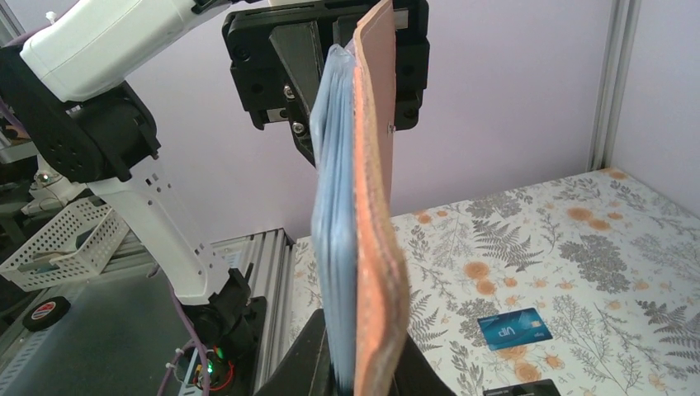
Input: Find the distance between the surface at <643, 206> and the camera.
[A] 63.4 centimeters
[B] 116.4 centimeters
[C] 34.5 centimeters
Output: A
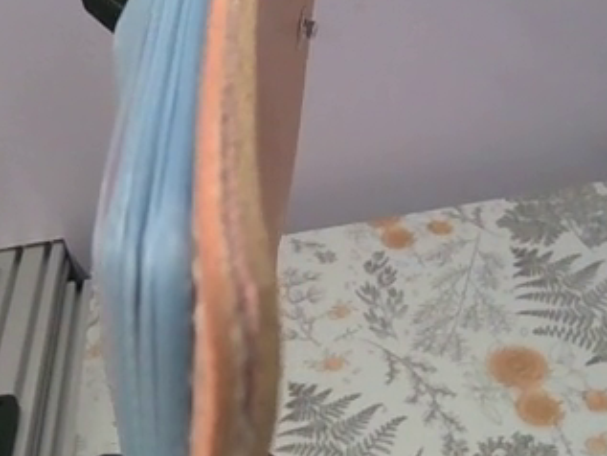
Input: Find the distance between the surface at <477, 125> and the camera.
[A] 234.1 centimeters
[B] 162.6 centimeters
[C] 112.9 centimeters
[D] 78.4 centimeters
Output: D
